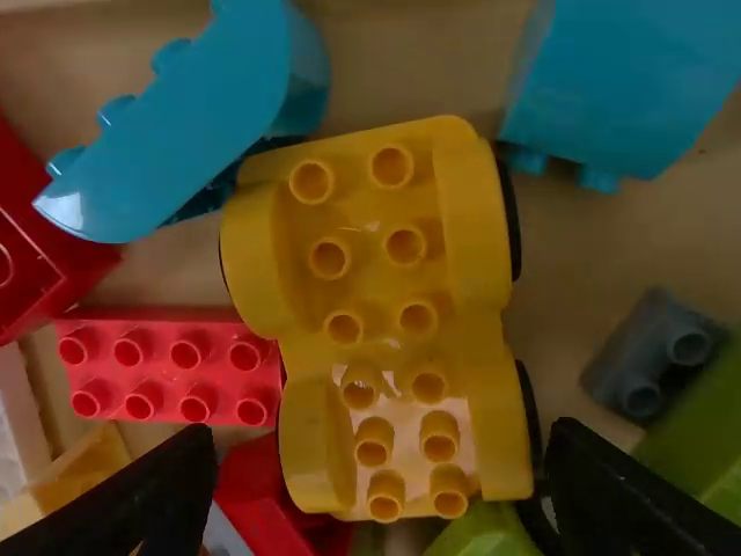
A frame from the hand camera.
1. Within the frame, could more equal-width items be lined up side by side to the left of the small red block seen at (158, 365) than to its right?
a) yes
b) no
b
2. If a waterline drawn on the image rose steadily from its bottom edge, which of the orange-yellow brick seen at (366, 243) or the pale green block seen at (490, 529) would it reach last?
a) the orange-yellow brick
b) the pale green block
a
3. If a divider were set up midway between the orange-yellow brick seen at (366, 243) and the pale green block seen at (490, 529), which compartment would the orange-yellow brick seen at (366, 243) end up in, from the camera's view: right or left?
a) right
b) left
b
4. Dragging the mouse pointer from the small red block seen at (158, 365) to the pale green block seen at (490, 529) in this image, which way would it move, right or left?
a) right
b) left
a
